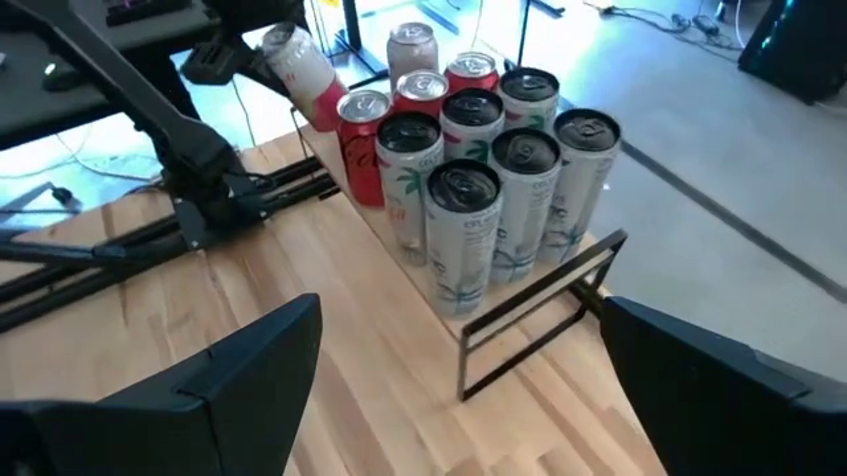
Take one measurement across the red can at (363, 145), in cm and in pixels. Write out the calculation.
True size: about 12.7 cm
Edge pixels: (363, 90), (363, 204)
Size in pixels = 204 - 90 = 114 px
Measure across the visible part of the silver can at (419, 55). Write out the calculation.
True size: about 6.0 cm
Edge pixels: (389, 59), (437, 53)
Size in pixels = sqrt((437 - 389)^2 + (59 - 53)^2) = 48 px
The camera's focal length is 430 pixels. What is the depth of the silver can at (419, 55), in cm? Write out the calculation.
Depth = focal length * true size / size in pixels = 430 * 6.0 / 48 = 53.8 cm
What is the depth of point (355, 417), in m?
0.502
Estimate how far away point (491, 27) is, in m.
2.856
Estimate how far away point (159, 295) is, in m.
0.612
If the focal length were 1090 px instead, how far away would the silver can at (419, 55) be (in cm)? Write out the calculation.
Depth = focal length * true size / size in pixels = 1090 * 6.0 / 48 = 136.2 cm
